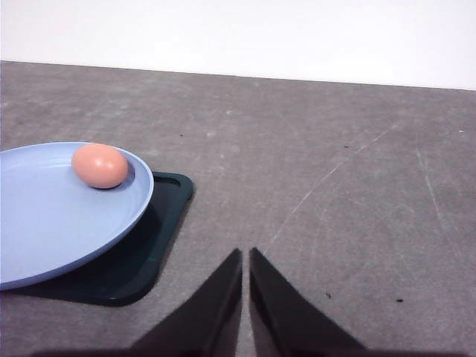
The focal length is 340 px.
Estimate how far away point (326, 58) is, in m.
0.67
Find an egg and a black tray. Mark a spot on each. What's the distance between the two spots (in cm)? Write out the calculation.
Egg: pixel (101, 166), depth ≈ 31.8 cm
Black tray: pixel (120, 277), depth ≈ 25.6 cm
Offset across the image ≈ 9.4 cm
Depth offset = 31.8 − 25.6 = 6.2 cm
Distance = √(offset across the image² + depth offset²) = √(9.4² + 6.2²) = 11.3 cm
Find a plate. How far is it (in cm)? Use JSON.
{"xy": [60, 222], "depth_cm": 29.9}
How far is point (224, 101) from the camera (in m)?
0.58
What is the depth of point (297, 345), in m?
0.07
